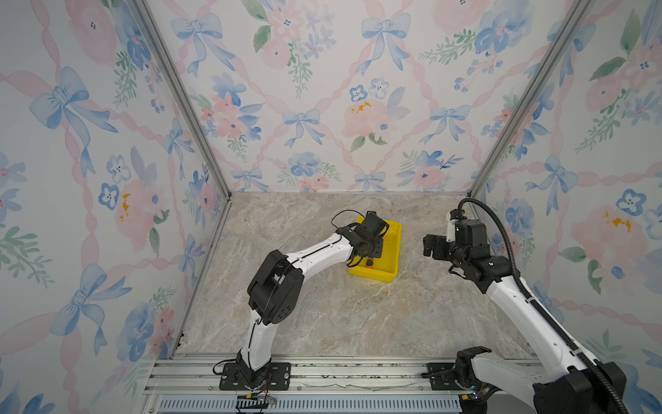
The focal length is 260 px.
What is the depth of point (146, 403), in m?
0.724
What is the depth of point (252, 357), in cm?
61.3
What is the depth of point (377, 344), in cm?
81.9
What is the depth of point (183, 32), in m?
0.761
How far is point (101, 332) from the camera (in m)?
0.591
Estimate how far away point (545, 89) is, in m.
0.840
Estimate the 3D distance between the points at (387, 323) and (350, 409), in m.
0.267
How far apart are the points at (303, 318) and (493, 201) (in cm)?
92.3
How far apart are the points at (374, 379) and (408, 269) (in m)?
0.393
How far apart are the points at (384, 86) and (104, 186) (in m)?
0.848
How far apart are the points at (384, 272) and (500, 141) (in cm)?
69.7
